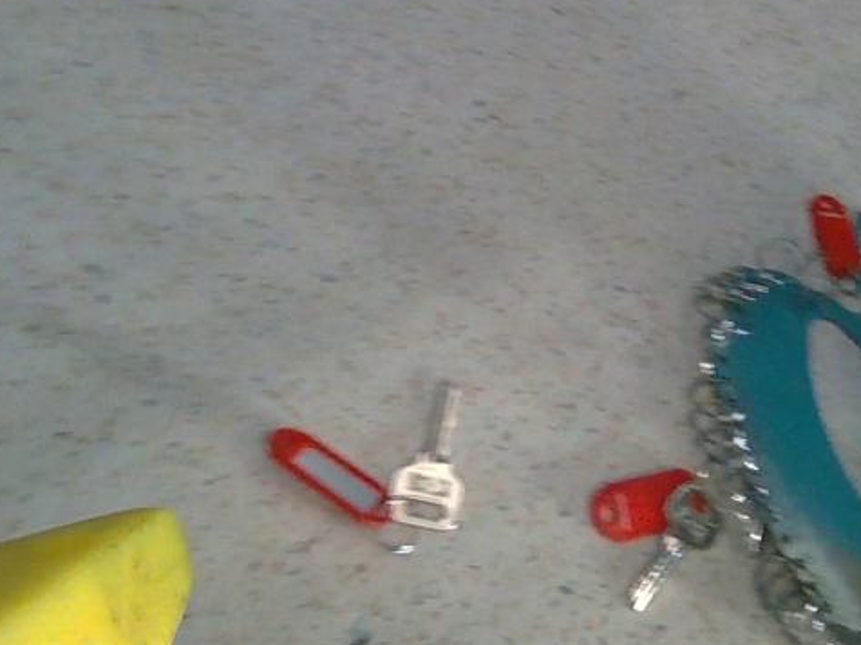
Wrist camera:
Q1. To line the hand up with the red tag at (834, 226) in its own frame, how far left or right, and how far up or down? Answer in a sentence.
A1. To center the red tag at (834, 226) on the tool axis, the gripper moves 152 mm right and 60 mm down.

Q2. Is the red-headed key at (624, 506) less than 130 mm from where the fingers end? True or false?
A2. false

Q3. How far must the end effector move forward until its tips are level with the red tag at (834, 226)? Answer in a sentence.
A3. The along-axis distance from the fingertips to the red tag at (834, 226) works out to 267 mm.

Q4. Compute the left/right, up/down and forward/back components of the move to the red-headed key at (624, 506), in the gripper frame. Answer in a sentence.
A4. The TCP reaches the red-headed key at (624, 506) after a tool-frame translation of 35 mm right, 122 mm down and 133 mm forward.

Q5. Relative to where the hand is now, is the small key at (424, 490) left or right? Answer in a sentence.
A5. To reach the small key at (424, 490), the hand has to go left.

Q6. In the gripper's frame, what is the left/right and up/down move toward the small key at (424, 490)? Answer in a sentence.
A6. To line the gripper up with the small key at (424, 490) in its own frame, it should move 38 mm left and 102 mm down.

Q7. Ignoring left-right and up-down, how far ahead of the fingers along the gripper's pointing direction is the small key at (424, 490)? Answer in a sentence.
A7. The fingertips would draw even with the small key at (424, 490) after a forward move of 120 mm.

